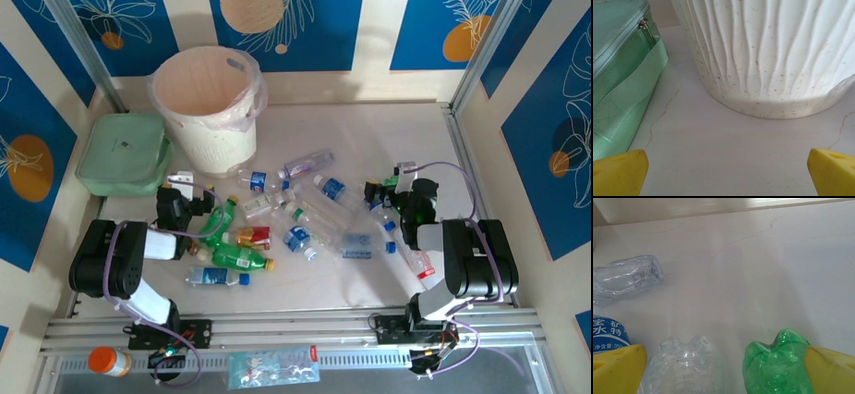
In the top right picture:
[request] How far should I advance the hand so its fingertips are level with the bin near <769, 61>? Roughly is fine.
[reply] The bin near <769, 61> is 5 centimetres ahead.
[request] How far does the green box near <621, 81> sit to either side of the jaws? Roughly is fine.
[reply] Around 10 centimetres to the left.
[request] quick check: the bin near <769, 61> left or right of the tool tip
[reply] Right, no doubt.
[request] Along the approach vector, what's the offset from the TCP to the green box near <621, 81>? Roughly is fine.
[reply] Approximately 8 centimetres.
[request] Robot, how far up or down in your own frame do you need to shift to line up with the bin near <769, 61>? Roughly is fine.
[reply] I'd say 4 centimetres up.
